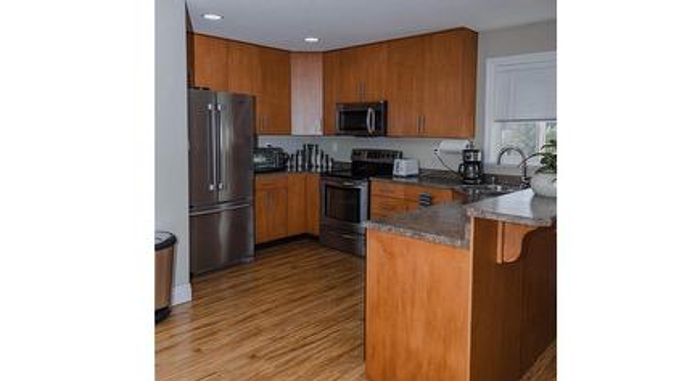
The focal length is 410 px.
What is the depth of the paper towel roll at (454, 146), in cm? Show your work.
Edge pixels: (437, 145), (469, 146)
Real size ≈ 33.1 cm
Apparent size = √((469 - 437)² + (146 - 145)²) = 32 px
Depth = focal length · real size / apparent size = 410 · 33.1 / 32 = 424.1 cm
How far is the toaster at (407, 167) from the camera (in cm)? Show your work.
Edge pixels: (392, 167), (419, 167)
Real size ≈ 28.9 cm
Apparent size = 419 - 392 = 27 px
Depth = focal length · real size / apparent size = 410 · 28.9 / 27 = 438.9 cm
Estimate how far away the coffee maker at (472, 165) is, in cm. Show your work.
Edge pixels: (470, 147), (470, 184)
Real size ≈ 35.9 cm
Apparent size = 184 - 147 = 37 px
Depth = focal length · real size / apparent size = 410 · 35.9 / 37 = 397.8 cm
